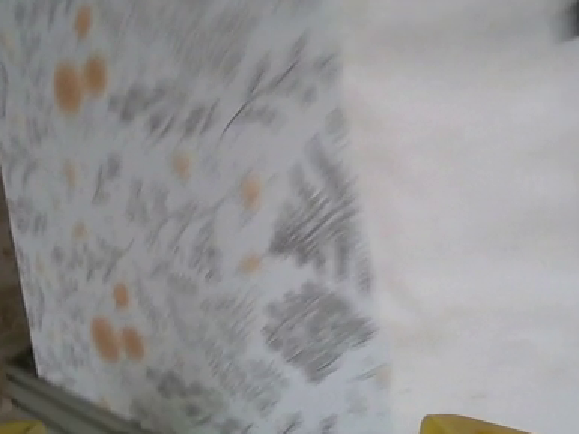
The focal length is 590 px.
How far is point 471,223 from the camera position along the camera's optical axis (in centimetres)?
25.4

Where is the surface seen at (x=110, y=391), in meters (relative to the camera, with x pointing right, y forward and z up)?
(-0.150, 0.479, -0.147)

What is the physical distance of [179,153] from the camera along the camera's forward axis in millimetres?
363

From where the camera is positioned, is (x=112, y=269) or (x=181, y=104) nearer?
(x=181, y=104)

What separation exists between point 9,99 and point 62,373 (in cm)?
25.7

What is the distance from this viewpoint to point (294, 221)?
1.033 ft

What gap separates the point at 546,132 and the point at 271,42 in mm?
140

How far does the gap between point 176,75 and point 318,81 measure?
0.10m

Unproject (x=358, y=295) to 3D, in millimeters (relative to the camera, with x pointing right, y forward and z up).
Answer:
(34, 298, -39)

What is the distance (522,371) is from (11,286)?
55.7 cm

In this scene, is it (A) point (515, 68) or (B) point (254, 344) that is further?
(B) point (254, 344)

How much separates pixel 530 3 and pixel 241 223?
0.602 ft

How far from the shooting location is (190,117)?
1.149ft

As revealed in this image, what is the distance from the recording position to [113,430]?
487mm

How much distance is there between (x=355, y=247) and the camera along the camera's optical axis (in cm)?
29.3

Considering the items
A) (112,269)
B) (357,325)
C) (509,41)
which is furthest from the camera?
(112,269)

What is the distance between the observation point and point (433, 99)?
0.25 m

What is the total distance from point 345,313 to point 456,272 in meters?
0.07

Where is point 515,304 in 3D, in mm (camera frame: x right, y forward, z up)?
(91, 249, -36)

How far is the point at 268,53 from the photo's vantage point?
0.30 meters

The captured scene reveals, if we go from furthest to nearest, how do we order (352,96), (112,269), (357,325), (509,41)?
(112,269), (357,325), (352,96), (509,41)

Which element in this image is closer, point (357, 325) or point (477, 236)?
point (477, 236)

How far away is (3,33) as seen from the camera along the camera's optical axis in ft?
1.58
